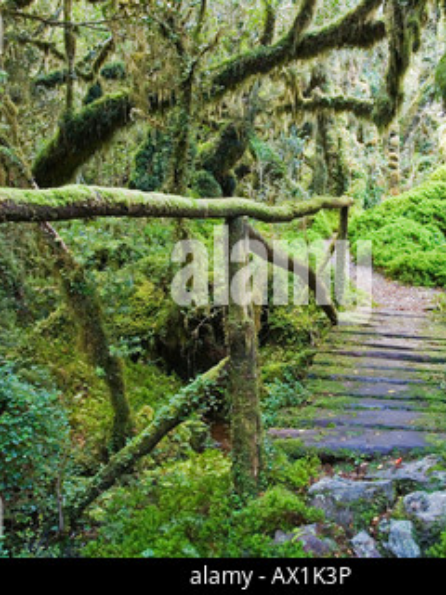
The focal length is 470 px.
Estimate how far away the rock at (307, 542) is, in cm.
286.3
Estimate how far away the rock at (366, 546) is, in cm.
285.2
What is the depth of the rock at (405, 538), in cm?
275.2
